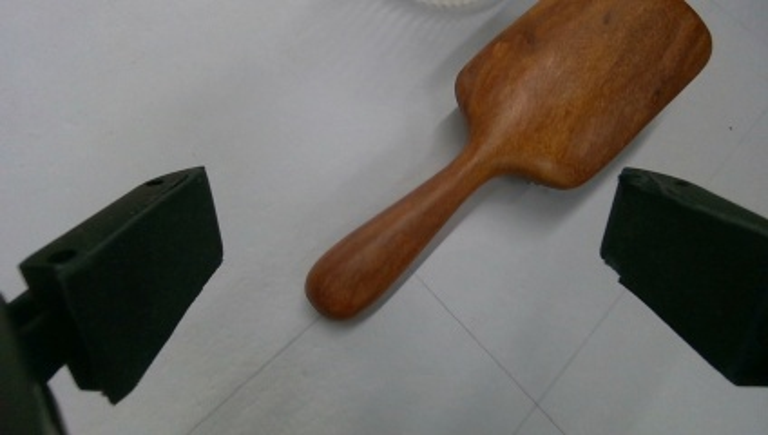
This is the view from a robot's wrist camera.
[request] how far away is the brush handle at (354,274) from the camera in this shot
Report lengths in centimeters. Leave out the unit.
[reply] 16.5
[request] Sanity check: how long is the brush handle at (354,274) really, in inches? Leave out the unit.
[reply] 3.8
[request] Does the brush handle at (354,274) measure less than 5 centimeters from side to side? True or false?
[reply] true
